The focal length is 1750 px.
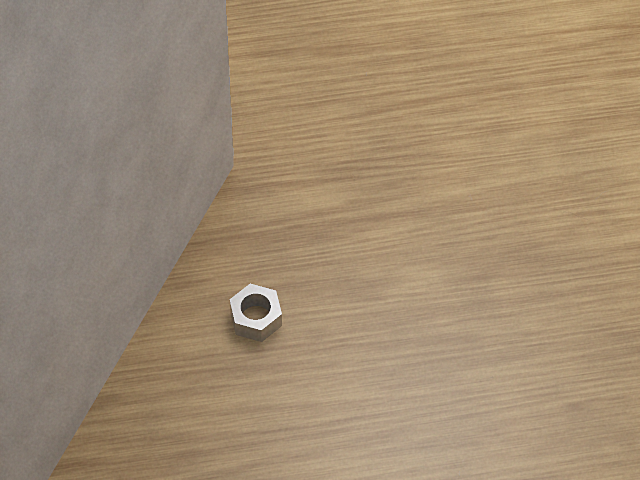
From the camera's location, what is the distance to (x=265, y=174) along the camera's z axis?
49.47 inches

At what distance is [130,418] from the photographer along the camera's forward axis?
3.783ft

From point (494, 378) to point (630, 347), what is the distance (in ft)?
0.317

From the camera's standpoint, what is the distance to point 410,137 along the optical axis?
4.185 feet

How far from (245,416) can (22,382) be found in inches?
7.41

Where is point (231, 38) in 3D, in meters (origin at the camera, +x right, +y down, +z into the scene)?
(-0.067, -0.152, 1.321)

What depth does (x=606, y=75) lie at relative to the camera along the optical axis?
51.49 inches

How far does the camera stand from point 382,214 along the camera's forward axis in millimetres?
1240

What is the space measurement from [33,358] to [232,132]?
0.313 m

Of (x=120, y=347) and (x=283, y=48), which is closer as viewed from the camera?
(x=120, y=347)

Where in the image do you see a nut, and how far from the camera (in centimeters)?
(256, 299), 119.2 centimeters

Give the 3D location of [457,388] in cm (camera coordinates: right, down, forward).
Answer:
(9.2, 9.9, 116.8)

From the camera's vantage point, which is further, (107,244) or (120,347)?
(120,347)

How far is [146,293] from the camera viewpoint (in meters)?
1.178

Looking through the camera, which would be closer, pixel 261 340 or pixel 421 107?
pixel 261 340

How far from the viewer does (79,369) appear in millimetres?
1106

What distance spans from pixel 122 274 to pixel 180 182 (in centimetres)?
8.0

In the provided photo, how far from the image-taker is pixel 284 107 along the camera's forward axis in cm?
128.8
